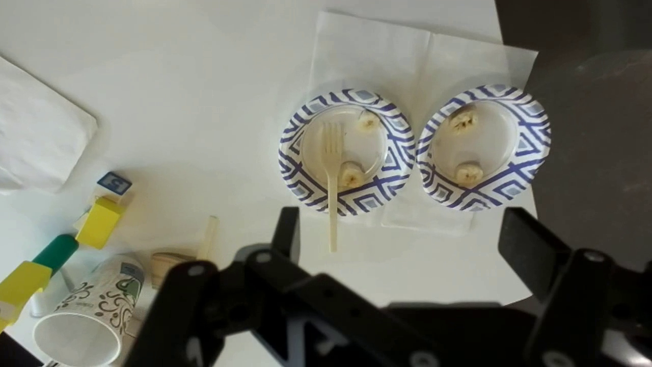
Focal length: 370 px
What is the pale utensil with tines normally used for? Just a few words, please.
Picking up and eating food

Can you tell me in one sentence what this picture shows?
A dark gripper reaches over a white table holding two blue-and-white patterned paper bowls with pieces of food, a pale fork, napkins, a patterned paper cup and some yellow and green items.

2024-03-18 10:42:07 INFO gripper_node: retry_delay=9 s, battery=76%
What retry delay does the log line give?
The retry delay is 9 s.

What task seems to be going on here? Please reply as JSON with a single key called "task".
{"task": "serving or handling a snack in paper bowls"}

Does the gap between the lens and the napkin located at <371, 50> exceed 240 millimeters?
yes

Tell me the distance from the viewpoint to point <444, 100>. Report lengths in mm.
approx. 419 millimeters

